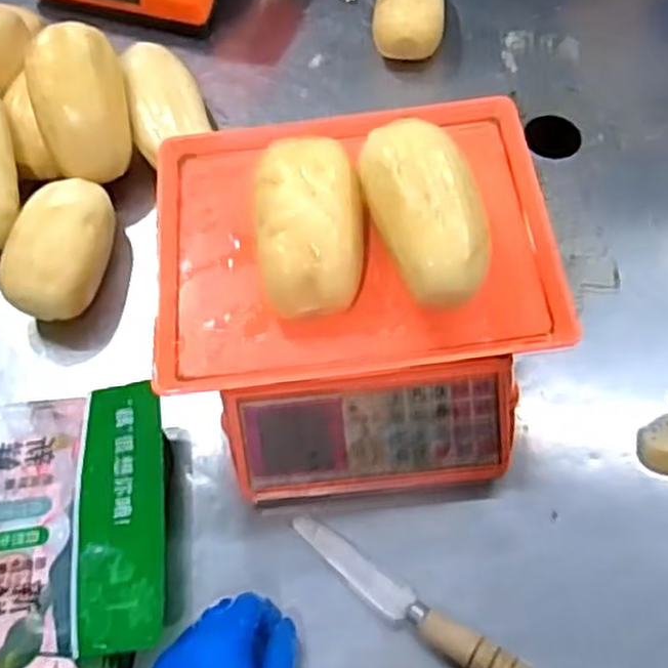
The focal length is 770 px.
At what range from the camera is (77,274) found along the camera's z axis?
692 millimetres

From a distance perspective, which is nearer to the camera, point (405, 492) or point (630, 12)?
point (405, 492)

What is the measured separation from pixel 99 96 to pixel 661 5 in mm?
663

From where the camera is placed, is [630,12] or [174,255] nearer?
[174,255]

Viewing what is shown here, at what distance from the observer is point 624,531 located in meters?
0.598

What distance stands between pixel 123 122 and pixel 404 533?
0.474m

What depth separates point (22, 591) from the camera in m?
0.573

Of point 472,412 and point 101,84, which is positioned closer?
point 472,412

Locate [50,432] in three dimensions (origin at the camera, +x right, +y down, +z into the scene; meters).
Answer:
(-0.225, 0.078, 0.628)

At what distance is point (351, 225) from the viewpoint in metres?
0.539

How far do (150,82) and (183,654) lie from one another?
1.752ft

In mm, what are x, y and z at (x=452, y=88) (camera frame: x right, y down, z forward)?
(130, -269, 824)

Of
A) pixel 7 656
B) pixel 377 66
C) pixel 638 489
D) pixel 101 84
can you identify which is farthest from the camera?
pixel 377 66

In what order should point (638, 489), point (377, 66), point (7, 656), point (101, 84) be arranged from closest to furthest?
point (7, 656), point (638, 489), point (101, 84), point (377, 66)

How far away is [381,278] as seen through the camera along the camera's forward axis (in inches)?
23.24

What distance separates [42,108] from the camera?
0.726m

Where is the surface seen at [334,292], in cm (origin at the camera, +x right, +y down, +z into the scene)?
(0.1, -3.0, 53.8)

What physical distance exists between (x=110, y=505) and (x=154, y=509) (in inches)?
1.35

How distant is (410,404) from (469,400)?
0.045 m

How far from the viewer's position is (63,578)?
0.572 metres

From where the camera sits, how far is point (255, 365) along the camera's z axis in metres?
0.557

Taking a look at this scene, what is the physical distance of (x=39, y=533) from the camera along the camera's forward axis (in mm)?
593

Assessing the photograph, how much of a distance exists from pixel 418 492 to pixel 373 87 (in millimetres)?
455
